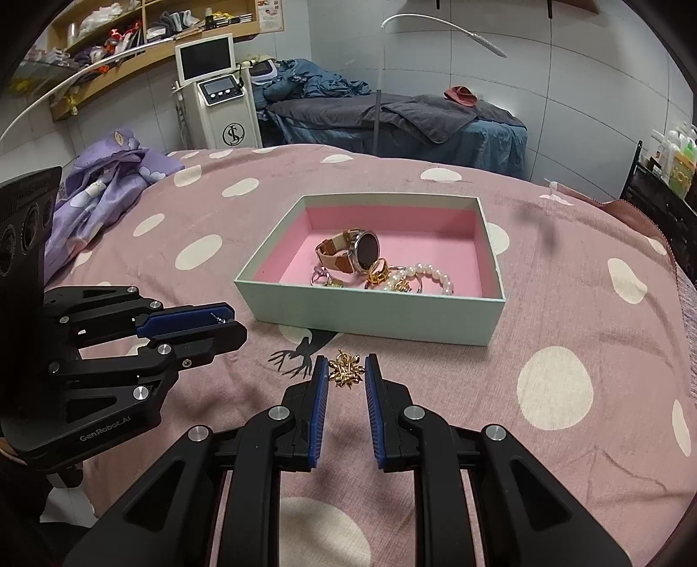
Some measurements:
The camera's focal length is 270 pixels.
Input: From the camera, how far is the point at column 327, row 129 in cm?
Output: 110.9
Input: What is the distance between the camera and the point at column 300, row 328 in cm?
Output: 22.0
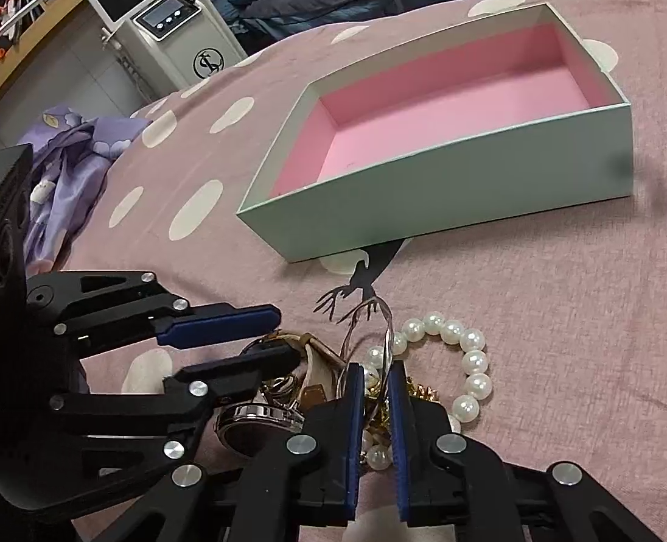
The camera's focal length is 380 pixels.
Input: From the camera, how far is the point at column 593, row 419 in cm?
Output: 9.1
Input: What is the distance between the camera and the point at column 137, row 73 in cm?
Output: 129.4
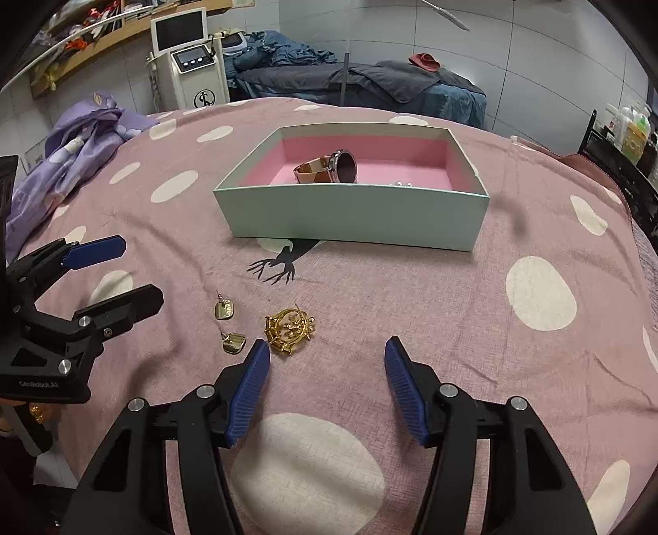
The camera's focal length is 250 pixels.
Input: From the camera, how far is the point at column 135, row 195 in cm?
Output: 26.5
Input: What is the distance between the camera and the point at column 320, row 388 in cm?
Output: 11.6
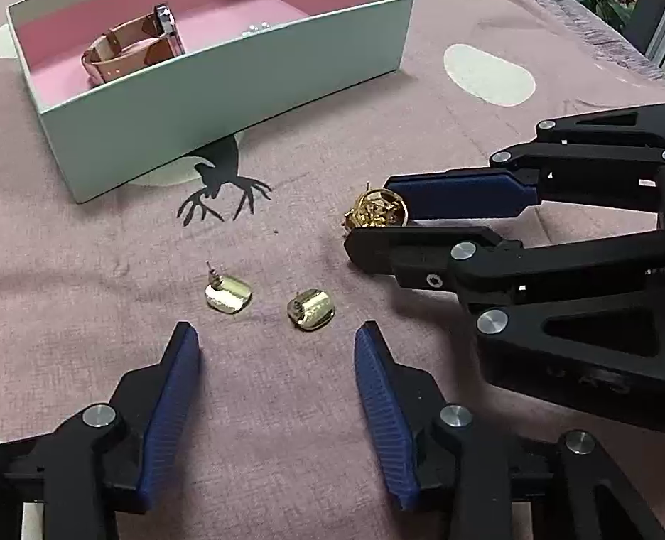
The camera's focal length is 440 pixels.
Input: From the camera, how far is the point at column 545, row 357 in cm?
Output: 8.0
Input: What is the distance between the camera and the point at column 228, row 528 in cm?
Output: 9.4
